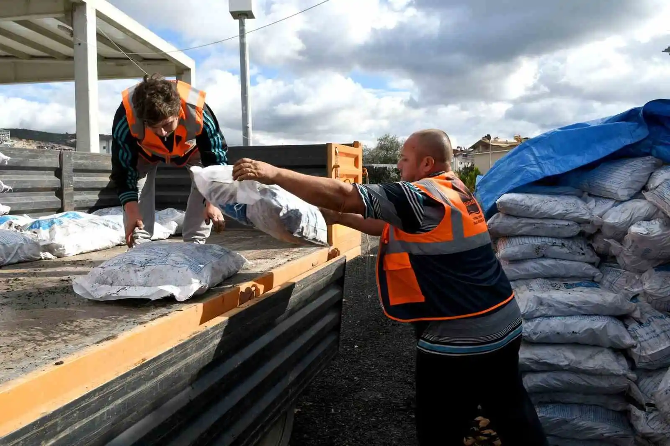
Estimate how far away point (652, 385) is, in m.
2.600
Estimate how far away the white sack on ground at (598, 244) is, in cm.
296.1
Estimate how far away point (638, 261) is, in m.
2.750
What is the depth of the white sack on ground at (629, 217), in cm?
271.8
